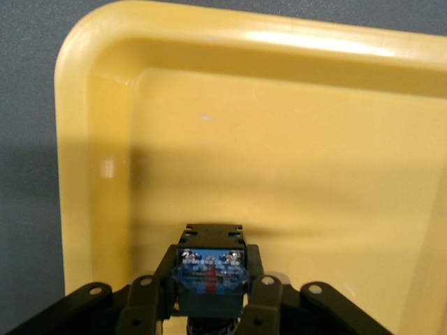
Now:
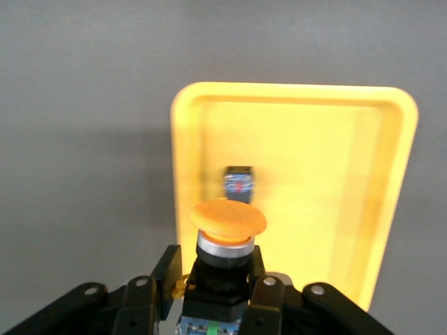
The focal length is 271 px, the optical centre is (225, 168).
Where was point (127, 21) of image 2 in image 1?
out of view
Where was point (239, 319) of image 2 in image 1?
moved
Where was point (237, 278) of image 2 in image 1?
moved
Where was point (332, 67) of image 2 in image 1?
[424, 15]
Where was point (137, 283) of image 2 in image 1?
on the gripper
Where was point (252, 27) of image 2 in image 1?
out of view
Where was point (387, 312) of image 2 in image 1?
out of view
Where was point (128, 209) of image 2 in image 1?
out of view
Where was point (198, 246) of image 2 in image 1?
moved
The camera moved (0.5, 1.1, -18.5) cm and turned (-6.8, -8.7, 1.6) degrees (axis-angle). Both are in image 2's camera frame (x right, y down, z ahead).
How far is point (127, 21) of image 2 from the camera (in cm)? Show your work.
In image 1: out of view, so can't triangulate
Depth ≈ 30.6 cm
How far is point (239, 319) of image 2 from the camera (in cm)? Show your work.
In image 1: it moved, so can't triangulate
Depth ≈ 13.2 cm
